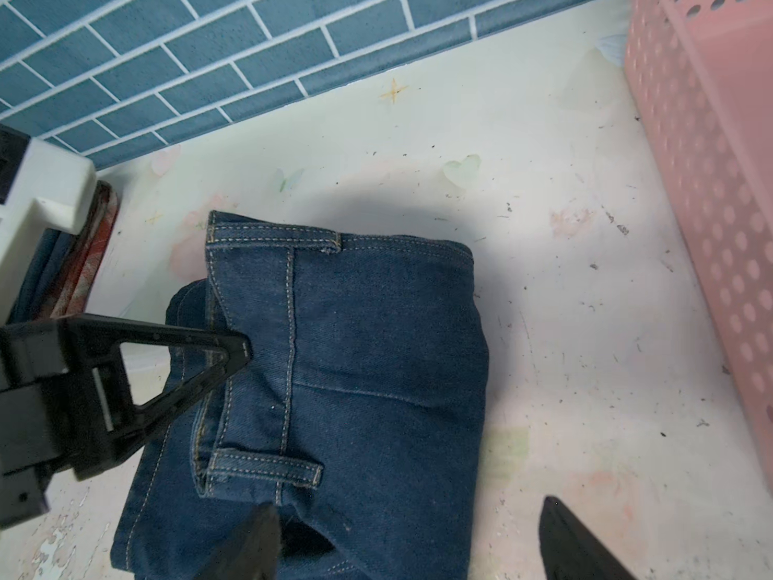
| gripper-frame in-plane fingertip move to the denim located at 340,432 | 3.4 cm left and 6.0 cm down |
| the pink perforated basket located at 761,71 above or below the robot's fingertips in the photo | above |
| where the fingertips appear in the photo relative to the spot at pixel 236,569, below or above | above |
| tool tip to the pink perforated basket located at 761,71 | 36.7 cm |
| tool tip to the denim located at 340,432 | 11.4 cm |
